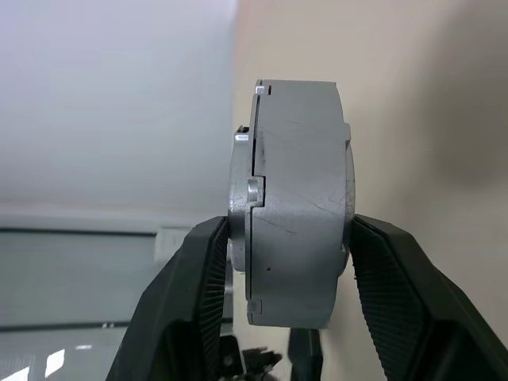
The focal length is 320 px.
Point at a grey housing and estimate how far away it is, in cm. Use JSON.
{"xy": [291, 192], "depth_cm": 8.8}
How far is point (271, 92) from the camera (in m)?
0.111
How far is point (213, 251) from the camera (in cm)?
7.5
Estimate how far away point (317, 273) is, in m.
0.092
